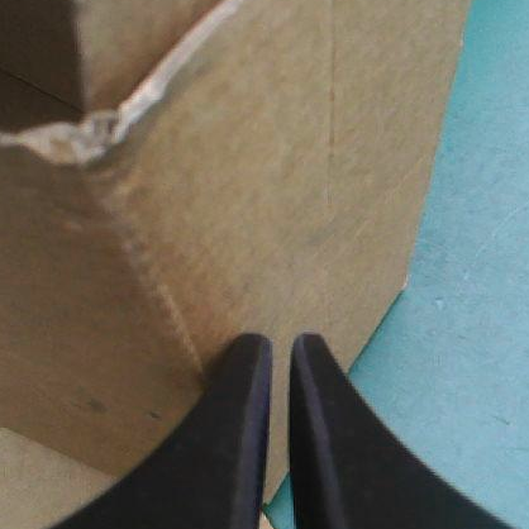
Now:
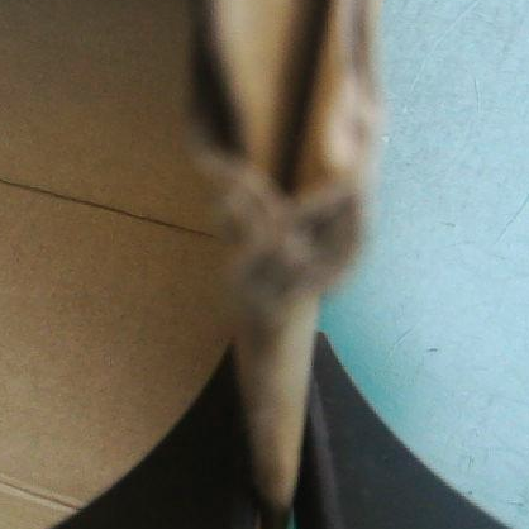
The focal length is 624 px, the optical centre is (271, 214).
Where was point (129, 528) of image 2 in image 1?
on the gripper
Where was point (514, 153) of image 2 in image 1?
out of view
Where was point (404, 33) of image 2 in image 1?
[476, 197]
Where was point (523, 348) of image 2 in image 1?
out of view
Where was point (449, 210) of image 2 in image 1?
[505, 403]
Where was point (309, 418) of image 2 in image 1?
on the gripper
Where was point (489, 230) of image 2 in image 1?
out of view
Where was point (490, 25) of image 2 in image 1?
out of view
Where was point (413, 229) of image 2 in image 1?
[457, 416]
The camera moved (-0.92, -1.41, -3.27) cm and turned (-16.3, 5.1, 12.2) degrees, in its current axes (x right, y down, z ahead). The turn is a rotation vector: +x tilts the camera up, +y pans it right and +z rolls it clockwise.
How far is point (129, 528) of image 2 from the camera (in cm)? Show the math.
Same point in image 1: it moves with the camera, so can't triangulate
Depth ~ 6.1 cm
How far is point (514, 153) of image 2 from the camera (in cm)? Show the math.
Same point in image 1: out of view, so can't triangulate
Depth ~ 28.0 cm
